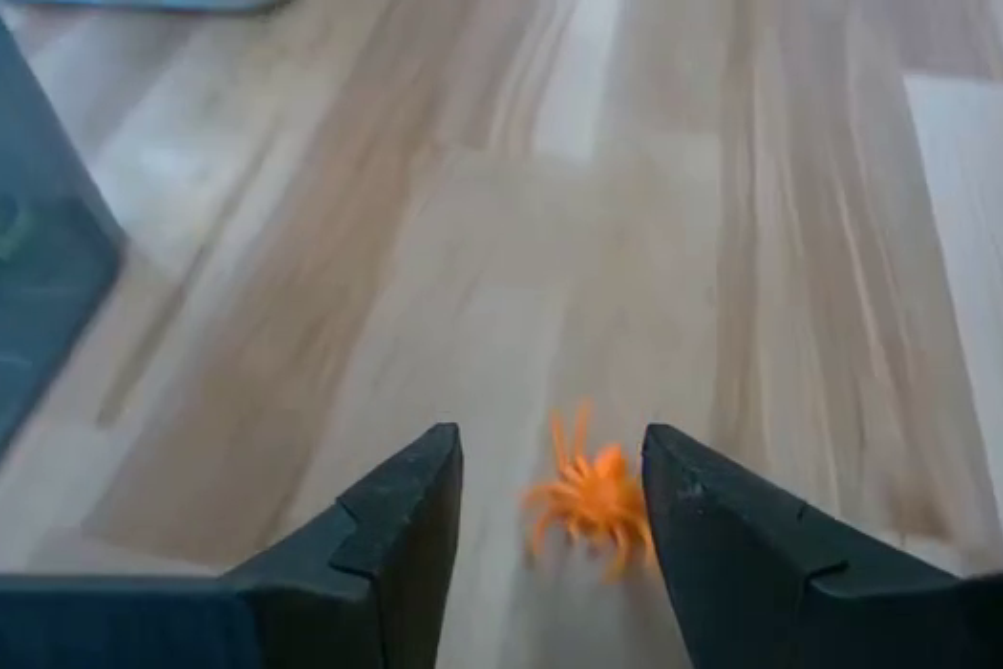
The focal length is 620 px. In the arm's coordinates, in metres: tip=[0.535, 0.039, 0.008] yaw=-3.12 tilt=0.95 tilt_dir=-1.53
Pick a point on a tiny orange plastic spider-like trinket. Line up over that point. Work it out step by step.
Tiny orange plastic spider-like trinket: pixel (589, 499)
Spot straight below the gripper: (557, 487)
Error right in the picture ≈ 0.007 m
Error up in the picture ≈ -0.003 m
Picture right, in the arm's axes = (cos(yaw), sin(yaw)) = (cos(-3.12), sin(-3.12)) = (-1.000, -0.022)
Picture up, in the arm's axes = (-sin(yaw), cos(yaw)) = (0.022, -1.000)
Move = error right × picture right + error up × picture up = 0.007 × (-1.000, -0.022) + (-0.003) × (0.022, -1.000) = (-0.007, 0.003) m
New position = tip + move = (0.535, 0.039) + (-0.007, 0.003) = (0.528, 0.042) m
Distance to move = √((-0.007)² + 0.003²) = 0.008 m
Lined up before the move (within 0.02 m)? 0.008 < 0.02, so yes
